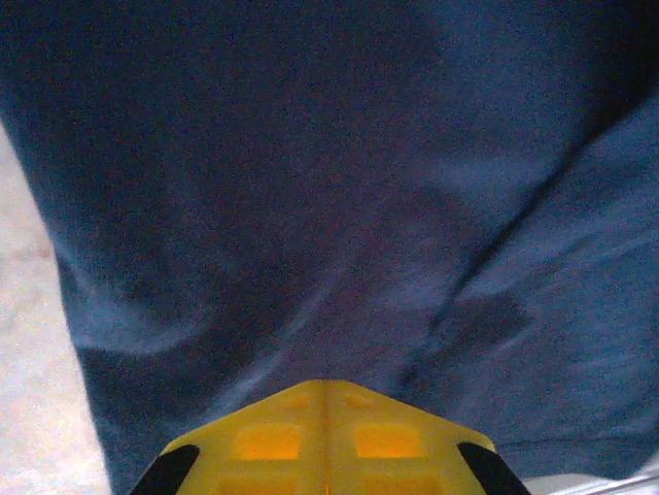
The point at x=445, y=358 and the point at x=427, y=85: which is further from the camera? Use a full sentence. Between the point at x=445, y=358 and the point at x=427, y=85, the object deeper in the scene is the point at x=445, y=358.
From where the camera sits, does the point at x=133, y=401 lie nearer than the point at x=135, y=231? Reply YES or NO. NO.
Give me the range from the camera to the point at x=99, y=252. [cm] Use a full sentence. The camera depth at the point at x=99, y=252 is 8.9 cm.
How distant is the point at x=427, y=85 from the point at x=99, y=252, in cm? Use a full sentence. The Euclidean distance from the point at x=99, y=252 to the point at x=427, y=85 measures 8.0 cm.
Estimate the true distance between the point at x=445, y=358 and the point at x=354, y=145. [cm] Use a full sentence. The direct distance between the point at x=445, y=358 and the point at x=354, y=145 works out to 8.4 cm.
Estimate the distance from the camera to the point at x=73, y=209. [cm] Use a full sentence. The estimated depth of the point at x=73, y=209 from the camera is 8.3 cm.
